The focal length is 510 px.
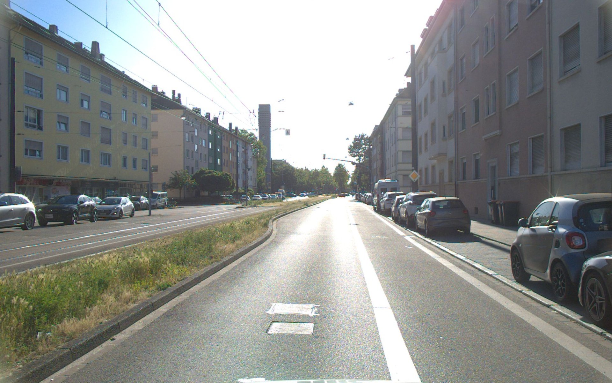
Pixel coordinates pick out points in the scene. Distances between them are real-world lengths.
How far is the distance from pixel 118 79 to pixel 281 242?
2115 inches

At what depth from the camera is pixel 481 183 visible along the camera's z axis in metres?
28.8

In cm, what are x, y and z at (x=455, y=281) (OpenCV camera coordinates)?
(269, 165, 958)

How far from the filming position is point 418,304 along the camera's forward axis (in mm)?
7533

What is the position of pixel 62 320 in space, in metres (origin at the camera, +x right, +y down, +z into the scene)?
(-2.61, 1.32, 5.42)

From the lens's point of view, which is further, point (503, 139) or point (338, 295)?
point (503, 139)

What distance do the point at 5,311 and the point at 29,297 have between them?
350 millimetres

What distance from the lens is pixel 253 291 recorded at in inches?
318

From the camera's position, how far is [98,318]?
576 centimetres

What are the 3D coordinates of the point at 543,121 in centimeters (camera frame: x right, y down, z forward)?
(895, -246, 1982)

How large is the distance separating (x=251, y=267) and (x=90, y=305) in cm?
479

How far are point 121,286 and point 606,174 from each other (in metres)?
13.9

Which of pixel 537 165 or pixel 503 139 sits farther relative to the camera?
pixel 503 139

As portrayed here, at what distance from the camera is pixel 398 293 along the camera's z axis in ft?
27.3

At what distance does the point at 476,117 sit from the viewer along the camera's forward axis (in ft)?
100

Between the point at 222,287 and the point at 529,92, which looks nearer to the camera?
the point at 222,287

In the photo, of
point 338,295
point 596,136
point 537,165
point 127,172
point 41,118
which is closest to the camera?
point 338,295

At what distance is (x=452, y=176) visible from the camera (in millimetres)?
37064

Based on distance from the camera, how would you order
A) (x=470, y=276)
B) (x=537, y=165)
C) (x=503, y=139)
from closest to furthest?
(x=470, y=276) < (x=537, y=165) < (x=503, y=139)

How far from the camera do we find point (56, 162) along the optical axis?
161 feet

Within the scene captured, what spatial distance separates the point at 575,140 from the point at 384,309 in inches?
537

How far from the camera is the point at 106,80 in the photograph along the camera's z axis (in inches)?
2358

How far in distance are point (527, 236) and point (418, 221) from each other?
13.6 m
